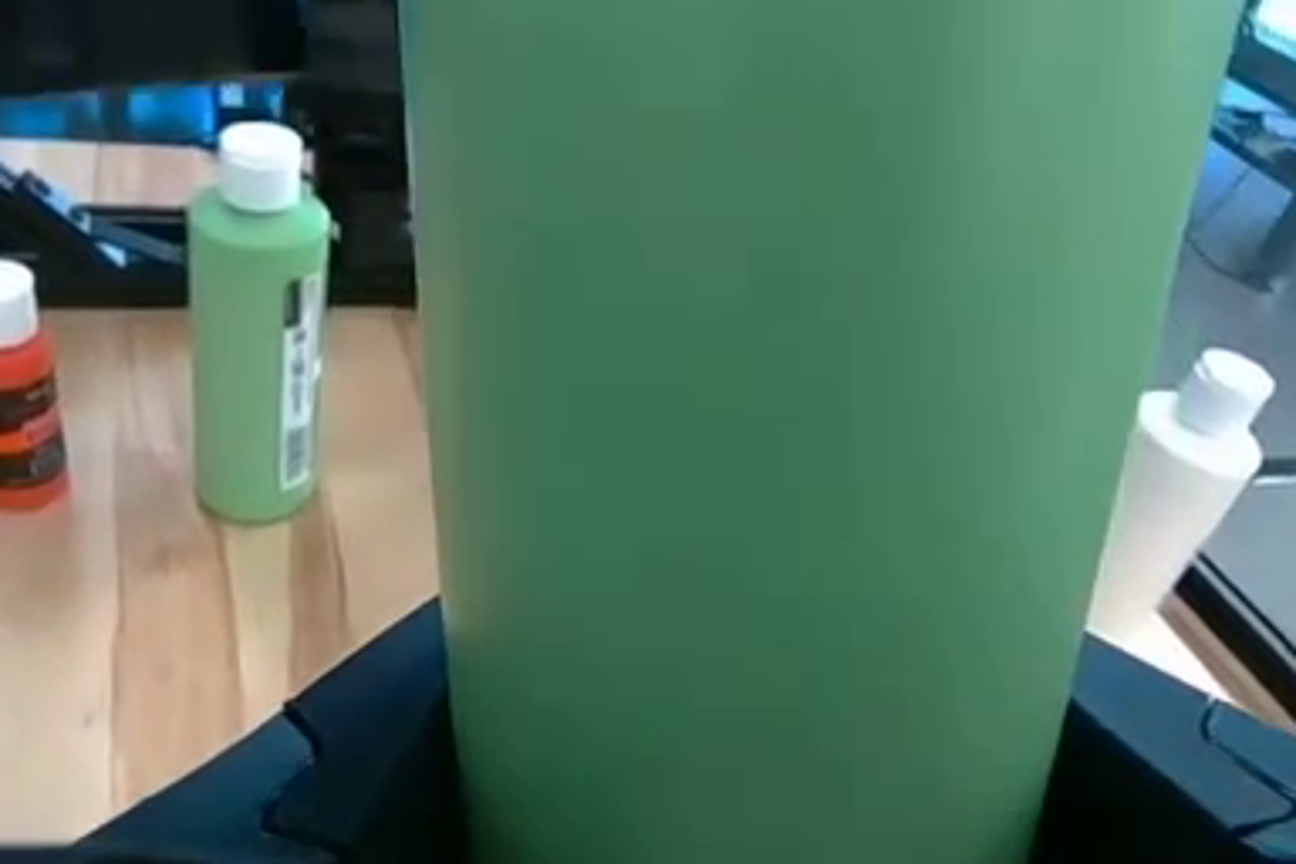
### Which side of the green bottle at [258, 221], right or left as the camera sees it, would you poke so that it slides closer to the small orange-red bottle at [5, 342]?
right

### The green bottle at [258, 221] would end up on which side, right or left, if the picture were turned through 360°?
left

